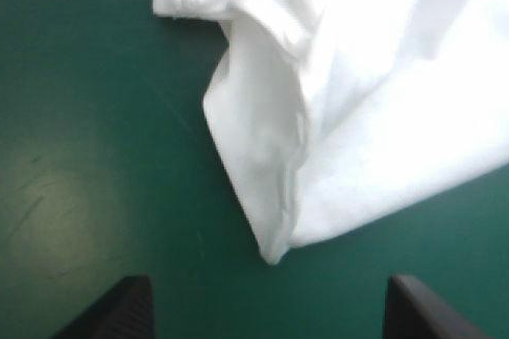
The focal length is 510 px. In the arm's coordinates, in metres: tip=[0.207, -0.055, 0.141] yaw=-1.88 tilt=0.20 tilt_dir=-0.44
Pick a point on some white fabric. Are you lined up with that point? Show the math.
White fabric: at (382, 77)
Going straight down, the gripper lands at: (267, 245)
Gap right in the picture ≈ 0.032 m
Gap up in the picture ≈ 0.053 m
Picture right, in the arm's axes = (cos(yaw), sin(yaw)) = (cos(-1.88), sin(-1.88)) = (-0.304, -0.953)
Picture up, in the arm's axes = (-sin(yaw), cos(yaw)) = (0.953, -0.304)
Move = gap right * picture right + gap up * picture up = 0.032 * (-0.304, -0.953) + 0.053 * (0.953, -0.304) = (0.041, -0.047) m
New position = tip + move = (0.207, -0.055) + (0.041, -0.047) = (0.248, -0.102) m
Distance to move = sqrt(0.041^2 + (-0.047)^2) = 0.062 m
Lined up (within 0.02 m)? 0.062 >= 0.02, so no
